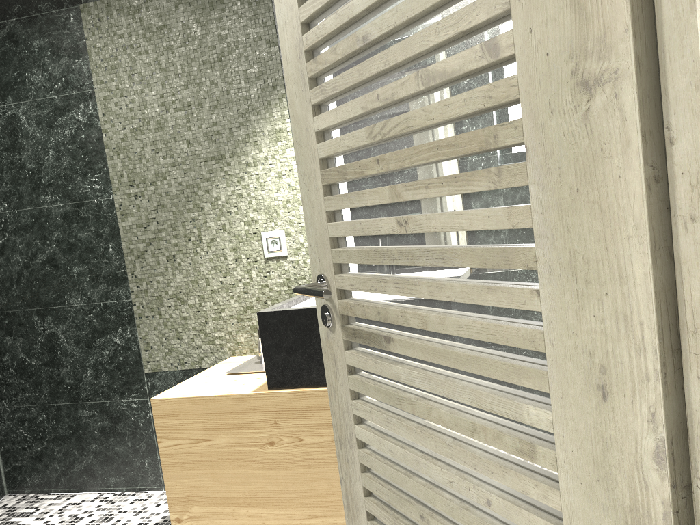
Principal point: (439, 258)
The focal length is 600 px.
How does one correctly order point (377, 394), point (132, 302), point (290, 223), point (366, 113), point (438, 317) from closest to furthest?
point (438, 317)
point (366, 113)
point (377, 394)
point (290, 223)
point (132, 302)

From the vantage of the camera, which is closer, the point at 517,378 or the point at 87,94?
the point at 517,378

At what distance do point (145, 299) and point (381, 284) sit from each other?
92.7 inches

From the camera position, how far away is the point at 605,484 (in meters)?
0.87

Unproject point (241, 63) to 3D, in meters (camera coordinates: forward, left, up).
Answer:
(2.93, 0.97, 0.96)

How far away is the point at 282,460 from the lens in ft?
7.94

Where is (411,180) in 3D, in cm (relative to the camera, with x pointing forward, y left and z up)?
(120, 6, 16)

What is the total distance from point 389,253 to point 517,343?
400 mm

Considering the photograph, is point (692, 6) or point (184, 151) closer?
point (692, 6)

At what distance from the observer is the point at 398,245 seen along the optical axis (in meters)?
1.28

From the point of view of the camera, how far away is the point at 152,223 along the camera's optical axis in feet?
10.3

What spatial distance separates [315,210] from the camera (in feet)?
5.07

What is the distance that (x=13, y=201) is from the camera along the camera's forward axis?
3.27 m

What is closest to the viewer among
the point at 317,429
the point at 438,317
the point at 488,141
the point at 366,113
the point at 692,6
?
the point at 692,6

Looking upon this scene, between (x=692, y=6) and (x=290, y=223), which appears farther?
(x=290, y=223)

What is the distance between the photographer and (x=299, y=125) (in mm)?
1549

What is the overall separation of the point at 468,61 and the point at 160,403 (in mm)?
2156

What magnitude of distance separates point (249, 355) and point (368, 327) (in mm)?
1875

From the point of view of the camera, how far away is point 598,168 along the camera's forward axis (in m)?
0.80

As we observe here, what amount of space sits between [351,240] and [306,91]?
0.39 m

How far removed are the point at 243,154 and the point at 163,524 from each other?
6.11 feet

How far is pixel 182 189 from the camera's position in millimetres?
3072

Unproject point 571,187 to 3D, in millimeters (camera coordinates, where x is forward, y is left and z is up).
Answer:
(842, -187, 99)
